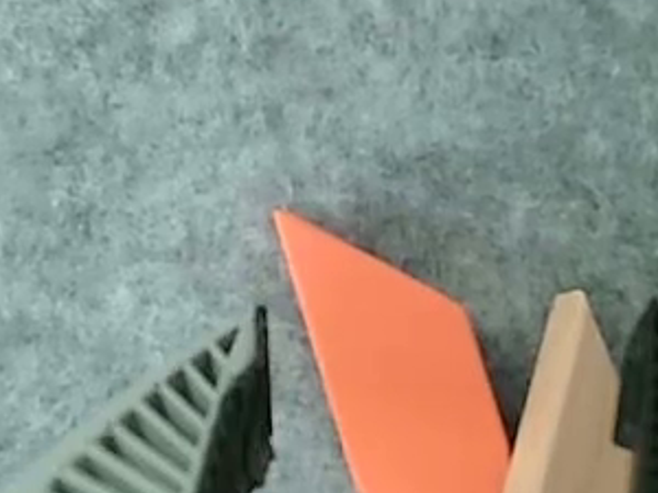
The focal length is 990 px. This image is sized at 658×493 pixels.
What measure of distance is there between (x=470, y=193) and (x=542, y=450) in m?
0.044

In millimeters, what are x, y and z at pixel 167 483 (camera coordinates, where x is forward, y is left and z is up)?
(96, 15, -22)

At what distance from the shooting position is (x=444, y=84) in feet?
0.557

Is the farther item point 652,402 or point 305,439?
point 305,439

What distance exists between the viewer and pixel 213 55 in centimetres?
17.1

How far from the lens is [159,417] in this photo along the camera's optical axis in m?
0.104

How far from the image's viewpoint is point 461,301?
6.54 inches

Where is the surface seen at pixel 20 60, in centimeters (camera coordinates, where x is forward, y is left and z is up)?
(17.1, 5.3, 3.2)

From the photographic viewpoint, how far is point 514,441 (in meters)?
0.164

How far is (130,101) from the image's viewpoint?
170mm

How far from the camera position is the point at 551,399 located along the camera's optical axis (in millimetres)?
154

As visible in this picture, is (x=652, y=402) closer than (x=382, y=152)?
Yes

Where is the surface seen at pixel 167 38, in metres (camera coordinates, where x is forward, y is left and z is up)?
(0.171, 0.028, 0.036)

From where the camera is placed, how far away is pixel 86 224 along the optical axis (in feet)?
0.553

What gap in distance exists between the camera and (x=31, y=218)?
0.169m

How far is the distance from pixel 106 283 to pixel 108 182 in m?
0.017

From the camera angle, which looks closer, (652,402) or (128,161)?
(652,402)

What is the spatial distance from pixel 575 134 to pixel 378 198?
3.6cm

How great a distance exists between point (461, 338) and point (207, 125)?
5.6 centimetres

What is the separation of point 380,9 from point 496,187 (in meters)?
0.037
